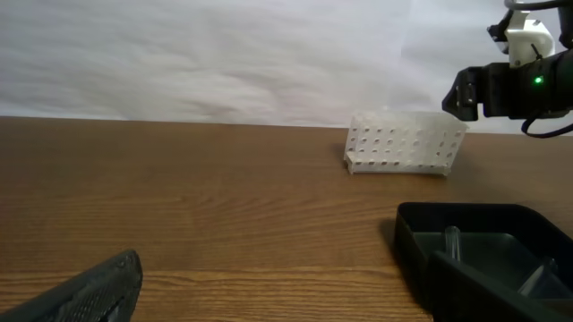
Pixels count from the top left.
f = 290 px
[request] From this vantage point, how far off is pixel (26, 308) in centimeters?
[reply] 6 centimetres
[request] From this vantage point, how far off is pixel (90, 243)?
1. 57 centimetres
2. 18 centimetres
3. 10 centimetres
4. 32 centimetres
[reply] 4.
[request] From this vantage point, how far off is pixel (298, 240)?
1. 19 centimetres
2. 35 centimetres
3. 63 centimetres
[reply] 2.
[request] From this vantage point, how far off is pixel (211, 135)?
1. 6 centimetres
2. 27 centimetres
3. 58 centimetres
4. 13 centimetres
[reply] 3.
